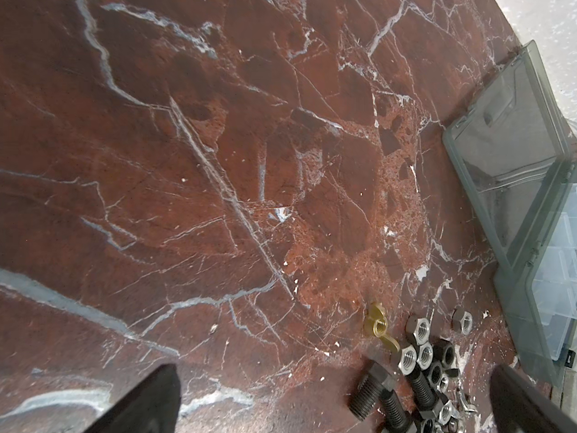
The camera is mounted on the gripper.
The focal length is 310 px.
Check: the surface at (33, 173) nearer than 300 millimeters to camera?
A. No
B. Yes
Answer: B. Yes
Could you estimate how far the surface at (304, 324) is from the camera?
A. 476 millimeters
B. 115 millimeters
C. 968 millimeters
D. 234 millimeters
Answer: D. 234 millimeters
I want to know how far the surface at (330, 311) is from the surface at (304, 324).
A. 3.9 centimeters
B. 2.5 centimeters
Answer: B. 2.5 centimeters
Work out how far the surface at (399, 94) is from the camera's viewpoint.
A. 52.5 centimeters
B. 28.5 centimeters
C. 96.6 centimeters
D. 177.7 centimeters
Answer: B. 28.5 centimeters
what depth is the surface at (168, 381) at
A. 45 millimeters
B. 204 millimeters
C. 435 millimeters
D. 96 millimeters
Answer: D. 96 millimeters
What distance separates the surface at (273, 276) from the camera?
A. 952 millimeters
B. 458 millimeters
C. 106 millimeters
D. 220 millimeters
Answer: D. 220 millimeters
